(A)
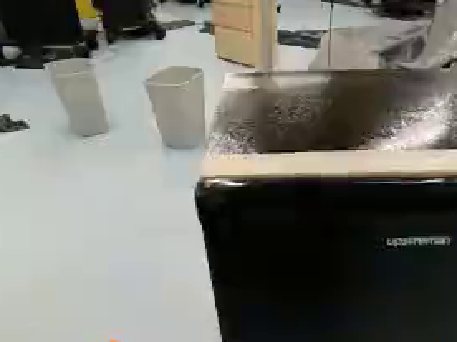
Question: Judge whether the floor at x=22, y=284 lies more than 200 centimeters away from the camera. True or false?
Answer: False.

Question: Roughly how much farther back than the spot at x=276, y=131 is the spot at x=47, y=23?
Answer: About 389 centimeters.

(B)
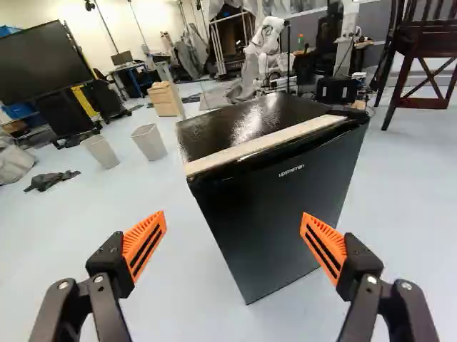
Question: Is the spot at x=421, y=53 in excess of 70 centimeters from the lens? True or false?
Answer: True.

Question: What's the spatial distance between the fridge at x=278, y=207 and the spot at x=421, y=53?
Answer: About 198 centimeters.

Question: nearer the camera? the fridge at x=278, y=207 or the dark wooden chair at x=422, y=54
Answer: The fridge.

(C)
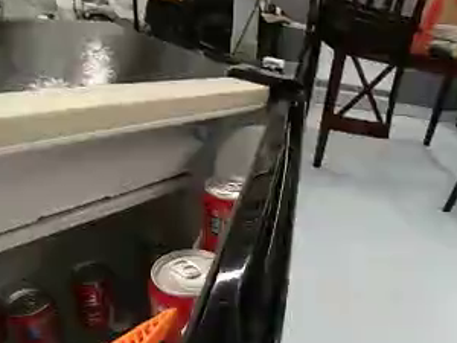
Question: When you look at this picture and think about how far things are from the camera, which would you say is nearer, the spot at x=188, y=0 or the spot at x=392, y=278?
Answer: The spot at x=392, y=278.

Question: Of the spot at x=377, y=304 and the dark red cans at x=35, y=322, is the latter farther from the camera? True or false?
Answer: False.

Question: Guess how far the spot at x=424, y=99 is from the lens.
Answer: About 374 centimeters.

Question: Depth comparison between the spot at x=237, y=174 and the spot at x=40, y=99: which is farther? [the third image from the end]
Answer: The spot at x=40, y=99.

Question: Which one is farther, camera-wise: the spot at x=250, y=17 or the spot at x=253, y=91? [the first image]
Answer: The spot at x=250, y=17.

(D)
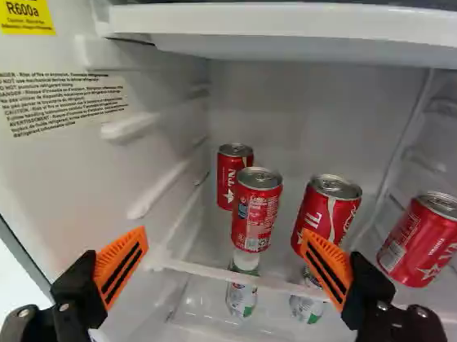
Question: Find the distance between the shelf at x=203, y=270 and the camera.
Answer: About 23 centimeters.

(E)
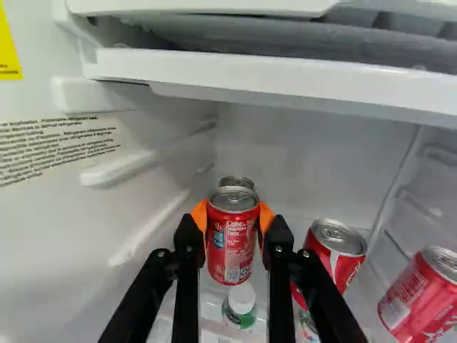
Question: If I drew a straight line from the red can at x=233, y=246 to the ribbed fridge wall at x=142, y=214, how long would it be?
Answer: About 11 centimeters.

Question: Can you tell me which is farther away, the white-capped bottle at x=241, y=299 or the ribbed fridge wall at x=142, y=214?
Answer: The white-capped bottle.

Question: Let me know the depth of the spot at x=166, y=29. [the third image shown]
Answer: About 281 centimeters.

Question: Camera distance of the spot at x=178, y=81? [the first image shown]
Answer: About 248 centimeters.

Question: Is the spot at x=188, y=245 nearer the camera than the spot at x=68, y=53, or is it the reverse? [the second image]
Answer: The spot at x=188, y=245.

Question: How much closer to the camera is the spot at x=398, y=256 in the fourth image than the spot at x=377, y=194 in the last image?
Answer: 14 centimeters.

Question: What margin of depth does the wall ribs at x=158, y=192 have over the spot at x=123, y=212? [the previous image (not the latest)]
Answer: About 5 centimeters.

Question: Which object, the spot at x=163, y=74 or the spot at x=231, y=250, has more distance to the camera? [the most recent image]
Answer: The spot at x=231, y=250.

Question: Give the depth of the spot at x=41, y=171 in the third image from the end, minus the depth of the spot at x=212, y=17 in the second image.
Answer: -359 centimeters.

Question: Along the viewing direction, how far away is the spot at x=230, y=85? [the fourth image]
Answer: About 39 centimeters.

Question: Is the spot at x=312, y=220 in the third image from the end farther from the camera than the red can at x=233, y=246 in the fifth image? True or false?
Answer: True.

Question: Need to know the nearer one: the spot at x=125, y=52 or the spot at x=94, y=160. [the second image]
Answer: The spot at x=94, y=160.

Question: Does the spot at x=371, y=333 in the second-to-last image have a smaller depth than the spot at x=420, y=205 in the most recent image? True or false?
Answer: True.

